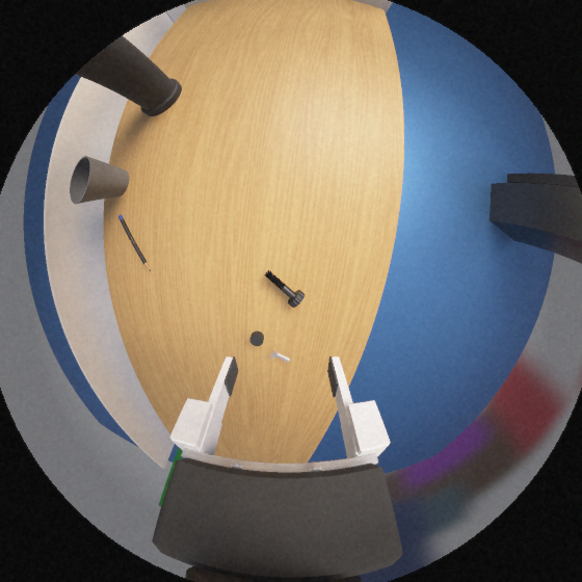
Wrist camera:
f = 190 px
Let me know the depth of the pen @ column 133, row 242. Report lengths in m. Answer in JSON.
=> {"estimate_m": 0.267}
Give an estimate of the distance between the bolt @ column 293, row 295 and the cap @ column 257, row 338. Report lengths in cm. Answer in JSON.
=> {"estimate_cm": 10.5}
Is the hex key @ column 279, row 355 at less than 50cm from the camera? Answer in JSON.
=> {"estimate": true}
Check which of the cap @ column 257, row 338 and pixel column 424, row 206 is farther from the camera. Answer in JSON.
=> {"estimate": "pixel column 424, row 206"}
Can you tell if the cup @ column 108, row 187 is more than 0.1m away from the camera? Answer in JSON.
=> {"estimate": true}
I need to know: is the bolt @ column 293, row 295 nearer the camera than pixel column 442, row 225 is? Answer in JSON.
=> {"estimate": true}
